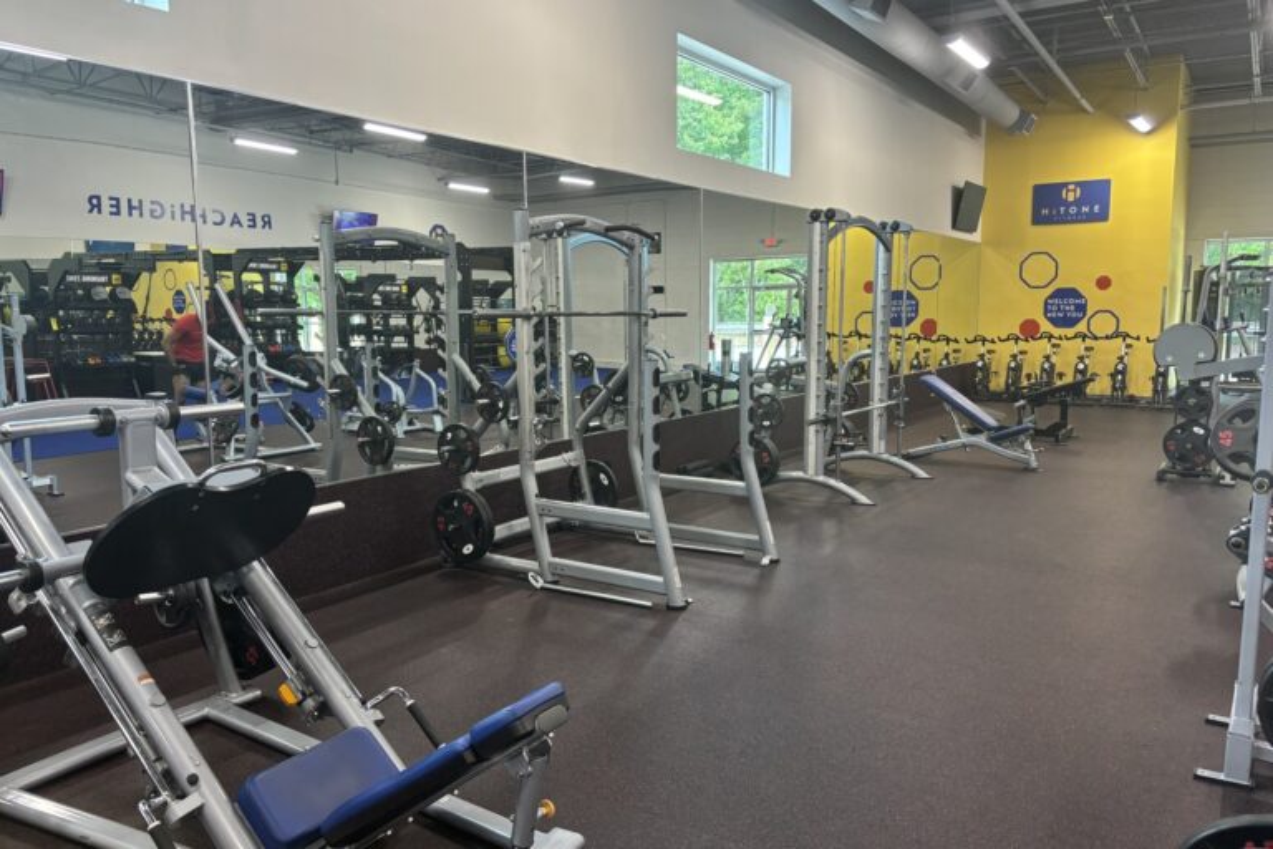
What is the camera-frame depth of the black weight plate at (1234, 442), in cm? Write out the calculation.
Edge pixels: (1249, 393), (1242, 480)
Actual size across the line of sight ≈ 30.4 cm
Size in pixels = √((1249 − 1242)² + (480 − 393)²) = 87 px
Focal length ≈ 830 px
Depth = focal length × actual size ÷ size in pixels = 830 × 30.4 ÷ 87 = 290.0 cm
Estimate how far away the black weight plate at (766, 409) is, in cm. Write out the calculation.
Edge pixels: (766, 392), (766, 429)
Actual size across the line of sight ≈ 28.4 cm
Size in pixels = 429 − 392 = 37 px
Depth = focal length × actual size ÷ size in pixels = 830 × 28.4 ÷ 37 = 637.1 cm
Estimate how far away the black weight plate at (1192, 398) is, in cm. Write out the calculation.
Edge pixels: (1172, 400), (1212, 400)
Actual size across the line of sight ≈ 31.5 cm
Size in pixels = 1212 − 1172 = 40 px
Depth = focal length × actual size ÷ size in pixels = 830 × 31.5 ÷ 40 = 653.6 cm
